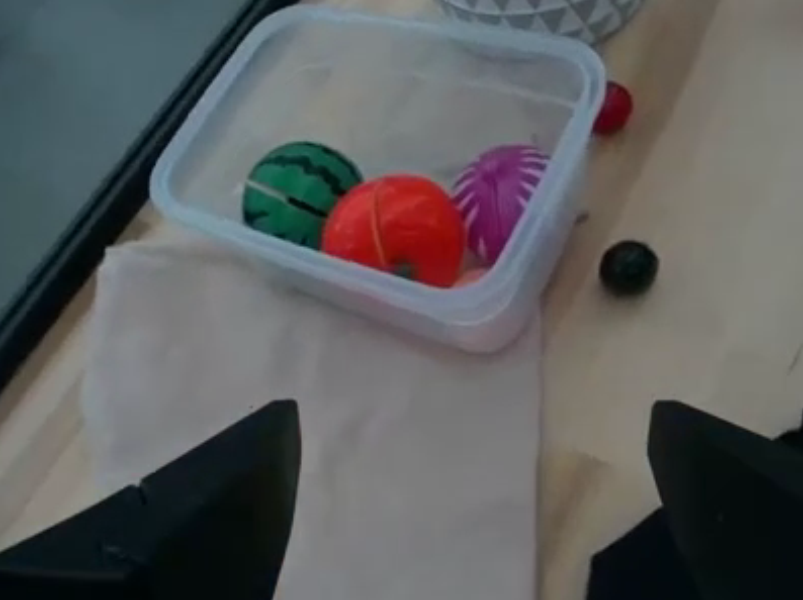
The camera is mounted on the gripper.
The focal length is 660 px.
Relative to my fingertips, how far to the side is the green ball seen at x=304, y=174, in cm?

Left by 6.3 centimeters.

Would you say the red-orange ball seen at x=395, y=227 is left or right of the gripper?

Left.

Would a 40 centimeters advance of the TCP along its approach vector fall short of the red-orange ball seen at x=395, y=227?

No.

